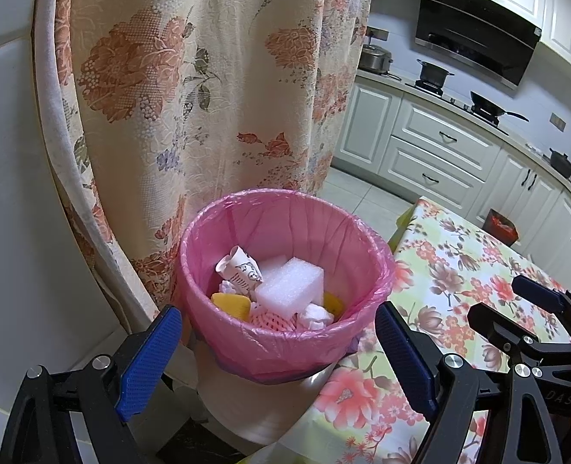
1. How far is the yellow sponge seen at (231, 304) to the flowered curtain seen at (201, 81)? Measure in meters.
0.27
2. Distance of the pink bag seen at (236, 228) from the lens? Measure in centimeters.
40
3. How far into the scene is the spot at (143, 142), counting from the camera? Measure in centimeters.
18
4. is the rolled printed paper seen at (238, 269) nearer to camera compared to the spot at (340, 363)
No
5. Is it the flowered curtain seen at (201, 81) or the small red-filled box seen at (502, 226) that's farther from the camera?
small red-filled box
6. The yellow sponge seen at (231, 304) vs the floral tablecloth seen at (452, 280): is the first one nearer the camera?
Yes
